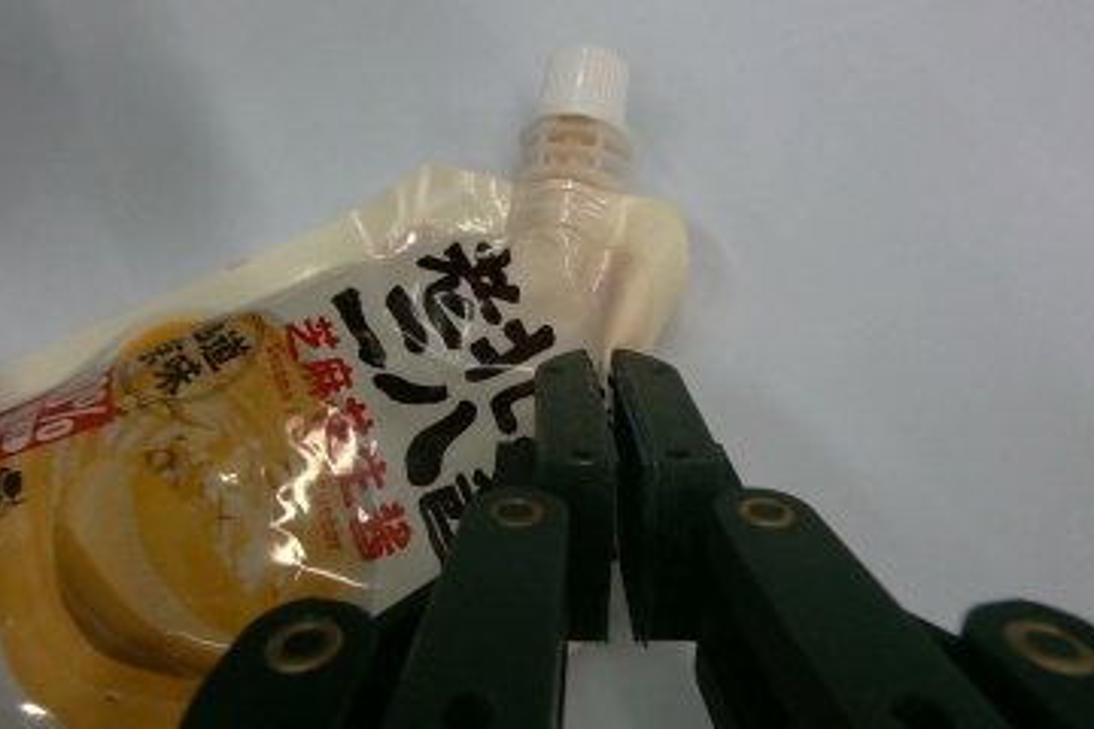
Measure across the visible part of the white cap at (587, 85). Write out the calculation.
Actual size ≈ 1.6 cm
Edges: (546, 77), (623, 93)
Size in pixels = √((623 - 546)² + (93 - 77)²) = 79 px
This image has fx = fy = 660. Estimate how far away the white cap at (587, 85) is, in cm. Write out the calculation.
Depth = focal length × actual size / size in pixels = 660 × 1.6 / 79 = 13.4 cm
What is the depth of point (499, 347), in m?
0.12
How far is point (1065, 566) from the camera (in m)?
0.11
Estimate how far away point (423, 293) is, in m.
0.13
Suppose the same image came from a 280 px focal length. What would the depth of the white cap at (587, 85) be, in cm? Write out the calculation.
Depth = focal length × actual size / size in pixels = 280 × 1.6 / 79 = 5.7 cm
